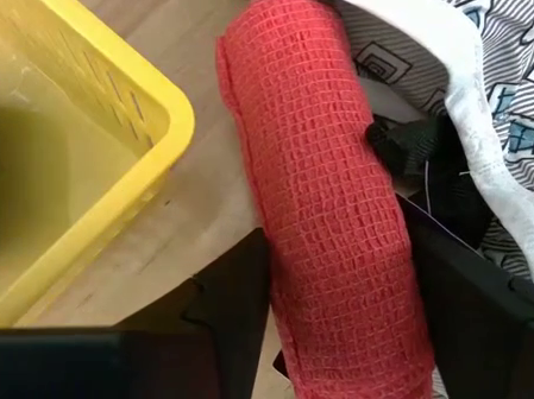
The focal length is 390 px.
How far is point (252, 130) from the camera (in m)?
0.098
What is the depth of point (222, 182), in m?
0.130
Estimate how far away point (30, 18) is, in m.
0.090
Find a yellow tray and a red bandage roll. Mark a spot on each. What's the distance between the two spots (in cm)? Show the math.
Yellow tray: pixel (94, 115), depth ≈ 12.6 cm
Red bandage roll: pixel (345, 302), depth ≈ 8.7 cm
Offset across the image ≈ 9.3 cm
Depth offset = 12.6 - 8.7 = 3.9 cm
Straight-line distance = √(offset across the image² + depth offset²) = √(9.3² + 3.9²) = 10.1 cm
